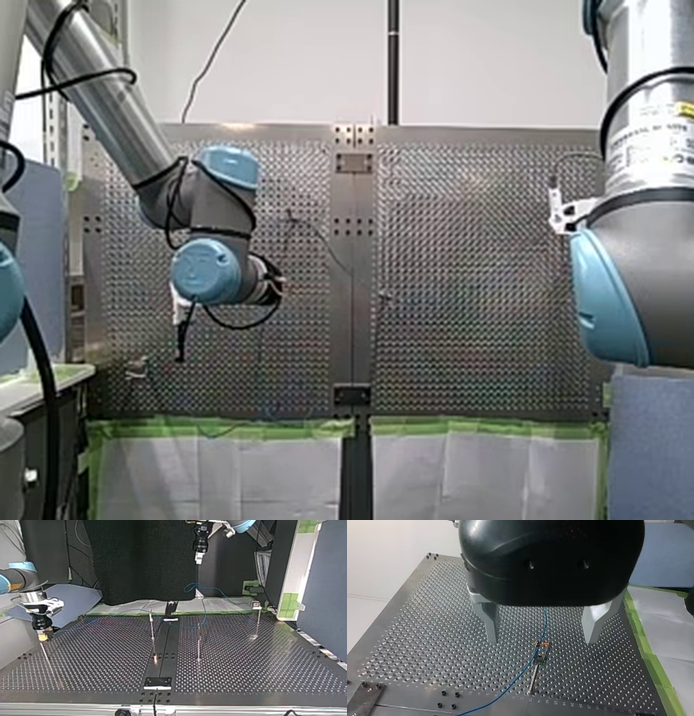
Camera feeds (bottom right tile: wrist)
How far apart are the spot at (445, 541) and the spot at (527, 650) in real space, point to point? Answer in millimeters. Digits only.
1070
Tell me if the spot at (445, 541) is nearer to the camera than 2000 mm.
Yes.
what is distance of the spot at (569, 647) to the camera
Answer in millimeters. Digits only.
736
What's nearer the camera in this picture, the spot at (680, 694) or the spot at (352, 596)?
spot at (680, 694)
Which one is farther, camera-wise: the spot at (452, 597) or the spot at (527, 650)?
spot at (452, 597)
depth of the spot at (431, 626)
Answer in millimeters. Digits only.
721
